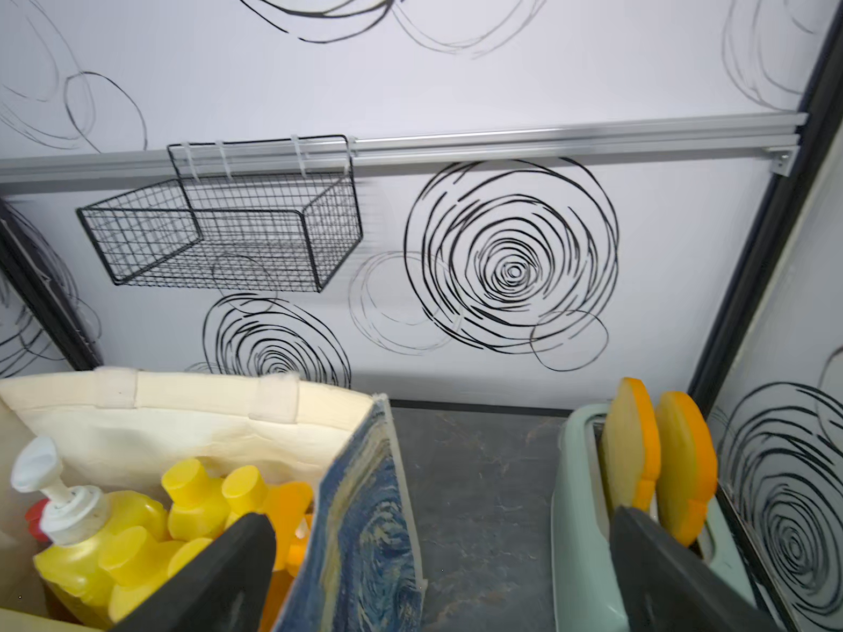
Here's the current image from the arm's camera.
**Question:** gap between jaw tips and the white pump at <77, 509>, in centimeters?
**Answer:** 32.9 cm.

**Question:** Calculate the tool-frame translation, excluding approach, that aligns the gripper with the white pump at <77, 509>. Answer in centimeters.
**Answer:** Left: 27.1 cm / down: 14.7 cm.

